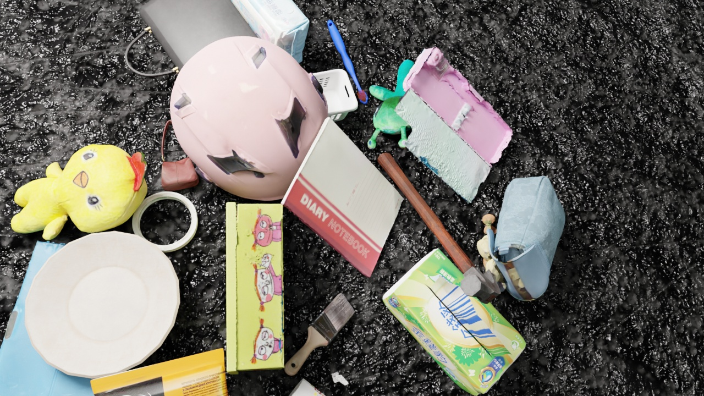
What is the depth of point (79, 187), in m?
0.673
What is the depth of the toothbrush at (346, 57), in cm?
91.1
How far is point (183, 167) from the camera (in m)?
0.781
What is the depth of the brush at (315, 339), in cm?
72.1
